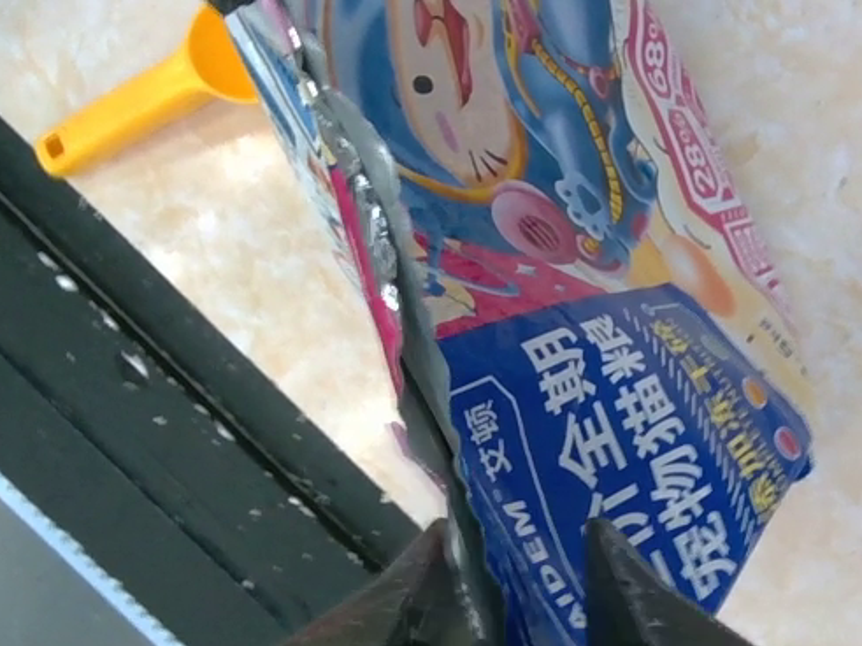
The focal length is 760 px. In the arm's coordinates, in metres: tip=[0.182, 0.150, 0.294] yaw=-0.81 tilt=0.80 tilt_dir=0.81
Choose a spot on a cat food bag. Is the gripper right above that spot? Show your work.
Cat food bag: at (566, 232)
Spot straight below the gripper: (526, 519)
Error right in the image ≈ 0.007 m
Error up in the image ≈ 0.074 m
Image right, in the arm's axes = (cos(yaw), sin(yaw)) = (cos(-0.81), sin(-0.81)) = (0.689, -0.724)
Image up, in the arm's axes = (-sin(yaw), cos(yaw)) = (0.724, 0.689)
Move = error right * image right + error up * image up = 0.007 * (0.689, -0.724) + 0.074 * (0.724, 0.689) = (0.058, 0.046) m
Goal = tip + move = (0.182, 0.150) + (0.058, 0.046) = (0.240, 0.196) m
Length of the move = sqrt(0.058^2 + 0.046^2) = 0.074 m
Lined up (within 0.02 m)? 0.074 >= 0.02, so no
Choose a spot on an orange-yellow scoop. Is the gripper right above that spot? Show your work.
Orange-yellow scoop: at (204, 74)
Spot straight below the gripper: (526, 519)
Error right in the image ≈ -0.179 m
Error up in the image ≈ 0.182 m
Image right, in the arm's axes = (cos(yaw), sin(yaw)) = (cos(-0.81), sin(-0.81)) = (0.689, -0.724)
Image up, in the arm's axes = (-sin(yaw), cos(yaw)) = (0.724, 0.689)
Move = error right * image right + error up * image up = -0.179 * (0.689, -0.724) + 0.182 * (0.724, 0.689) = (0.008, 0.255) m
Goal = tip + move = (0.182, 0.150) + (0.008, 0.255) = (0.190, 0.405) m
Length of the move = sqrt(0.008^2 + 0.255^2) = 0.255 m
Lined up (within 0.02 m)? 0.255 >= 0.02, so no
